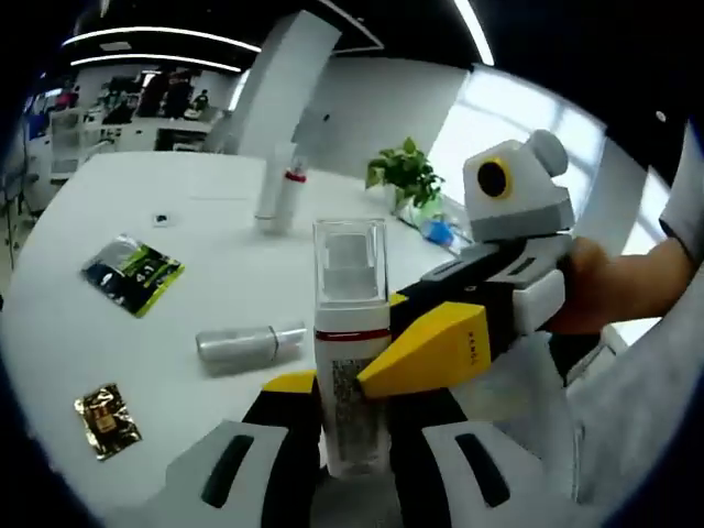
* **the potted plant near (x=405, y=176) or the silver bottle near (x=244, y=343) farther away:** the potted plant
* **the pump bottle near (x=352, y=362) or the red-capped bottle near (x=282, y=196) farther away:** the red-capped bottle
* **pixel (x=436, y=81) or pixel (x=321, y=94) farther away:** pixel (x=321, y=94)
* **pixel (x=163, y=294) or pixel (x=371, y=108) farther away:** pixel (x=371, y=108)
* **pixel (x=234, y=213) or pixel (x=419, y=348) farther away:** pixel (x=234, y=213)
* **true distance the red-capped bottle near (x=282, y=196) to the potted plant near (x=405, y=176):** 0.748 m
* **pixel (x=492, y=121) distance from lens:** 1.753 m
